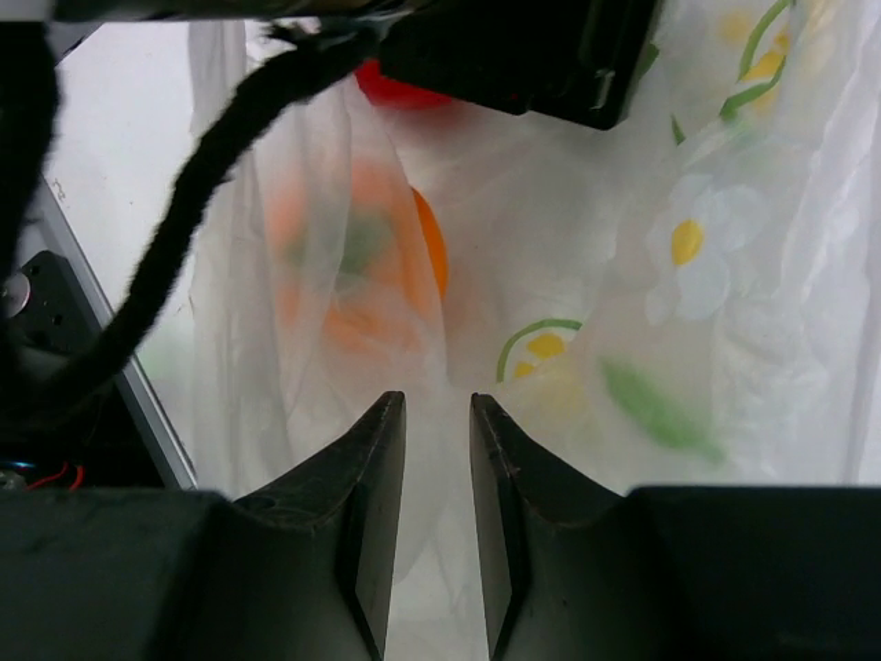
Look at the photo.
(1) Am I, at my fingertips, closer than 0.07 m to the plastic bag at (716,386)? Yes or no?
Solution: No
